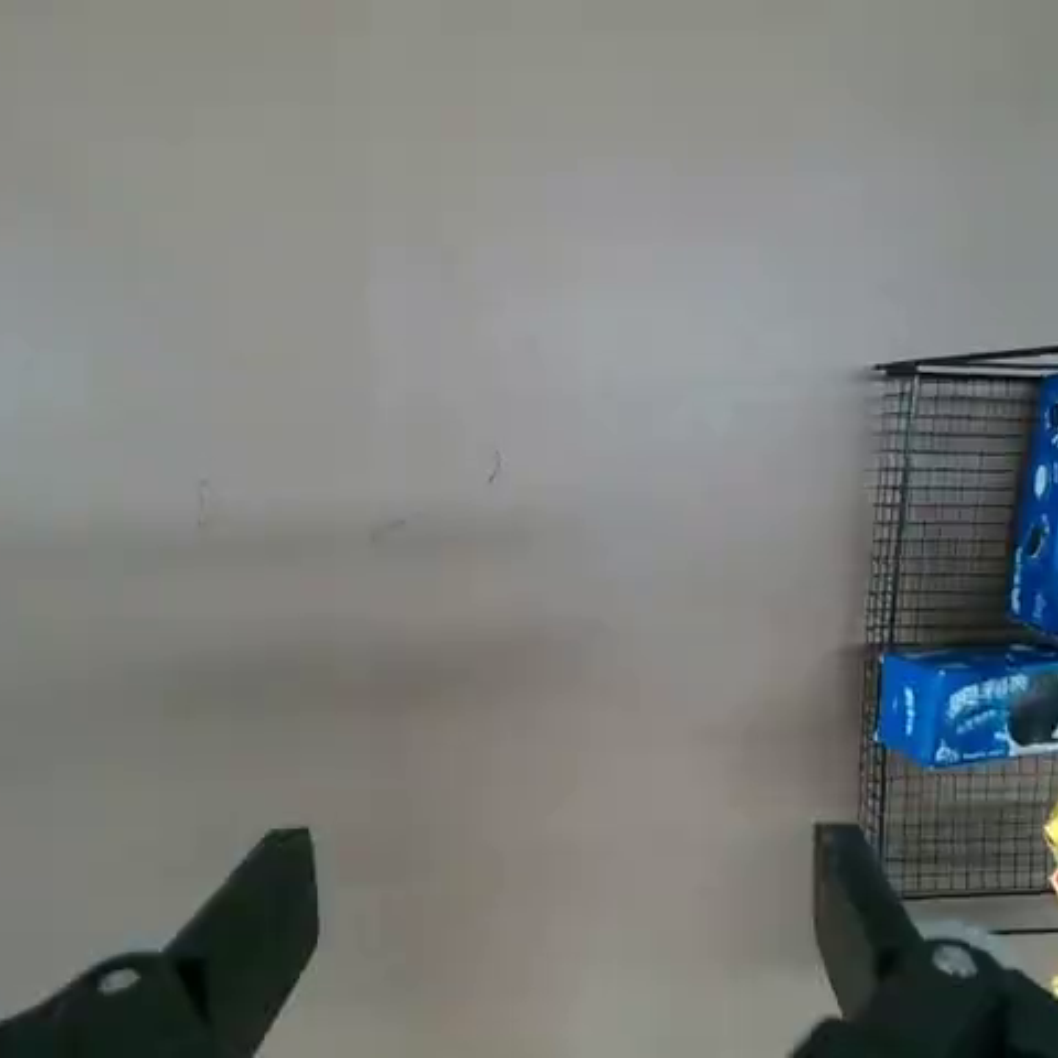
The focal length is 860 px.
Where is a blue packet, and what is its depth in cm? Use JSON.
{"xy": [957, 704], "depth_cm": 51.0}
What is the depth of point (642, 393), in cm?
58.2
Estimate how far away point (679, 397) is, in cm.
58.4
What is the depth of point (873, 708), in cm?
62.5
